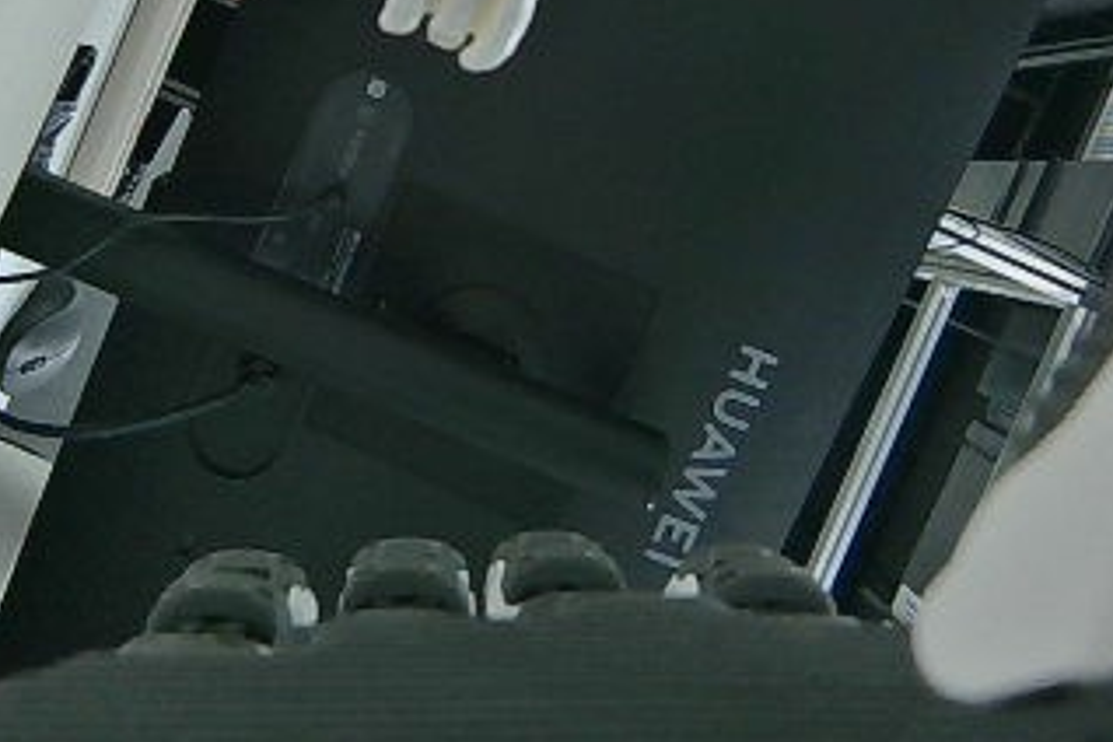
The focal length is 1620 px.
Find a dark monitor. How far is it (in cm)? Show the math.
Location: (673, 211)
Opposite edges: (188, 143), (827, 446)
Apparent size = √((827 - 188)² + (446 - 143)²) = 707 px
True size ≈ 31.2 cm
Depth = focal length × true size / apparent size = 1620 × 31.2 / 707 = 71.5 cm
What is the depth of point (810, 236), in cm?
70.0
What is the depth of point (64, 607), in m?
0.760
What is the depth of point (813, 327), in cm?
70.4
